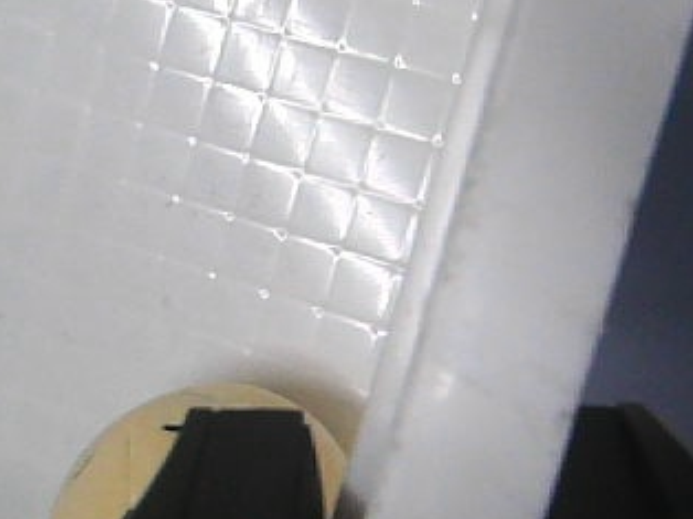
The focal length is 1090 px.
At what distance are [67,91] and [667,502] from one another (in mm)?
278

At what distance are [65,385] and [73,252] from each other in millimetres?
40

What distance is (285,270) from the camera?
32.3cm

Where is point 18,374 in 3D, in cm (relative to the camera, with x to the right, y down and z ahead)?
(-9.9, 3.5, 33.9)

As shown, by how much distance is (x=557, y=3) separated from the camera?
79 millimetres

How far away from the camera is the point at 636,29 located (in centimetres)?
7.8

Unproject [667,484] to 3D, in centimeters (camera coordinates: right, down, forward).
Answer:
(2.8, 1.9, 9.3)

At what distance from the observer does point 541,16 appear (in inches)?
3.10

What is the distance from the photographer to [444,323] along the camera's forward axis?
0.080m

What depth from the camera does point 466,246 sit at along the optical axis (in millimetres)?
80

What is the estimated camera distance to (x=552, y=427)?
0.080 m

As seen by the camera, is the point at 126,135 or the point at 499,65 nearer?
the point at 499,65

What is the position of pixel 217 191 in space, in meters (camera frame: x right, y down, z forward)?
(-0.038, -0.020, 0.324)

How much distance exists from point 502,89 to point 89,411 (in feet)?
0.924

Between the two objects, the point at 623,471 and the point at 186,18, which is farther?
the point at 186,18

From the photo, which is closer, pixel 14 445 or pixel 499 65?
pixel 499 65

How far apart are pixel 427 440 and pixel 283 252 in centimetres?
24.2

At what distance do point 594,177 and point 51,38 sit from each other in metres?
0.284

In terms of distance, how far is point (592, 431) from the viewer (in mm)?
104

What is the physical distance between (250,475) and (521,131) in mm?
40

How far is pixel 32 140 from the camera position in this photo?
1.111 ft
